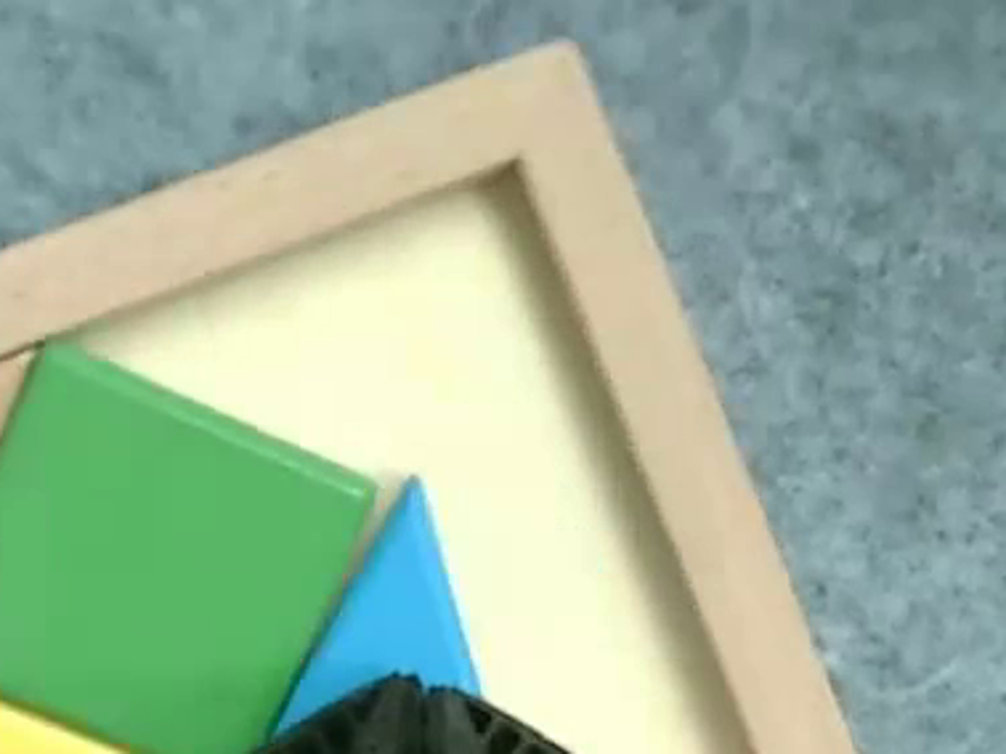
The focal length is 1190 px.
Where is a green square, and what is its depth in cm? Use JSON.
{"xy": [147, 566], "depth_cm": 11.8}
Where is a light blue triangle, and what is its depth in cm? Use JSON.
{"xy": [396, 619], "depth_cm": 12.0}
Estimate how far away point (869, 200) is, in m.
0.128
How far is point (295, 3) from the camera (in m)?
0.123
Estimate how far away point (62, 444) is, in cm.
11.6
